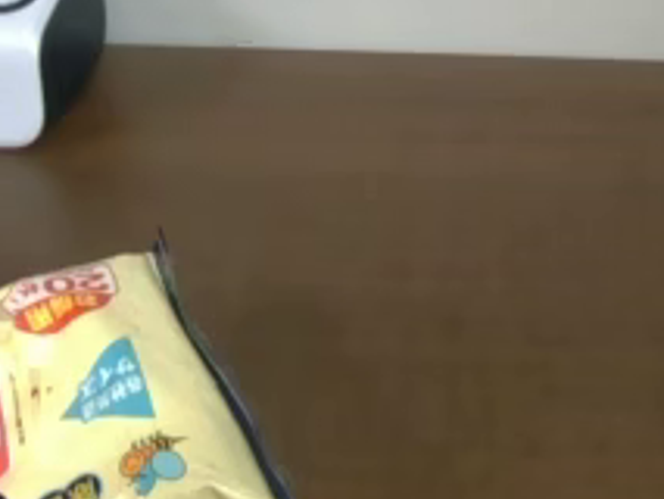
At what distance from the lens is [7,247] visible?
458 mm

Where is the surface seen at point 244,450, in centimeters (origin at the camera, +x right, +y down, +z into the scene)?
(-2.2, 5.5, 29.2)

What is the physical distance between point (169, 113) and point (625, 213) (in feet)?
0.822

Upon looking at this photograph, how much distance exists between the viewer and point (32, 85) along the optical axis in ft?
1.685

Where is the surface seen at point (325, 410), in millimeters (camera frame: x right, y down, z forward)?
(0, 55, 359)

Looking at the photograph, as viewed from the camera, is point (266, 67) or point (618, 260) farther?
point (266, 67)

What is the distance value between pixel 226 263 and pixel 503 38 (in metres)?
0.261

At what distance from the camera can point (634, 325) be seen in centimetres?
38.7

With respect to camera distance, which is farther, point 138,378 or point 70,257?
point 70,257

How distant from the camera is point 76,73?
1.882ft

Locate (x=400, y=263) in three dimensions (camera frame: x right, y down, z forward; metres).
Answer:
(0.030, 0.006, 0.432)

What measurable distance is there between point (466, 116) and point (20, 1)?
231mm

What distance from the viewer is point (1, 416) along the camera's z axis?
311 mm

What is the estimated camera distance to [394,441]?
345mm

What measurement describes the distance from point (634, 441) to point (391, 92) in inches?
11.50

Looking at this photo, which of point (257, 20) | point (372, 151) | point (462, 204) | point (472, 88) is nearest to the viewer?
point (462, 204)

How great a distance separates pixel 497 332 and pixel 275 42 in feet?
1.004

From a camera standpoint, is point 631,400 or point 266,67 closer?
point 631,400

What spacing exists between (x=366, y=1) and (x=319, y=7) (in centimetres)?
2.9

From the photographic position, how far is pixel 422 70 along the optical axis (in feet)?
1.961

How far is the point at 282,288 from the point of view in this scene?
1.385 feet

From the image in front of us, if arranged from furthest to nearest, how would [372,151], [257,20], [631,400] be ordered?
1. [257,20]
2. [372,151]
3. [631,400]

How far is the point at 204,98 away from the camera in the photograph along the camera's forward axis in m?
0.574
